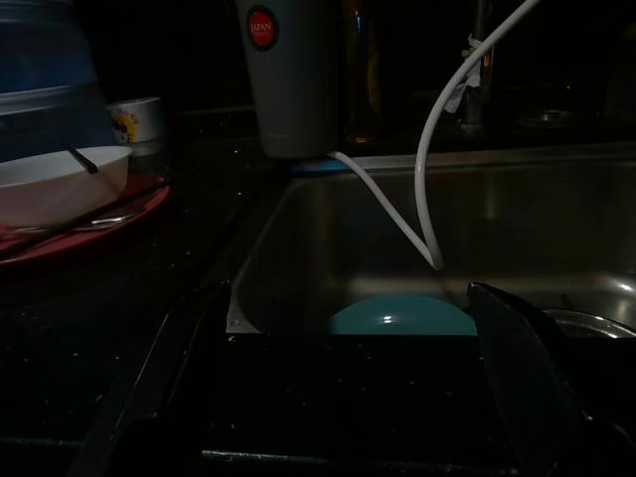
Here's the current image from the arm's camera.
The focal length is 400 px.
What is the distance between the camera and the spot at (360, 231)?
0.594 metres.
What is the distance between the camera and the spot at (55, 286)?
0.277 metres.
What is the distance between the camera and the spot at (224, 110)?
0.684 metres.
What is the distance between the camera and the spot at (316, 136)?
0.542 metres.
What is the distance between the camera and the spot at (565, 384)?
0.068 metres.
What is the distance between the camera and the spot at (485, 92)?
0.525 metres.
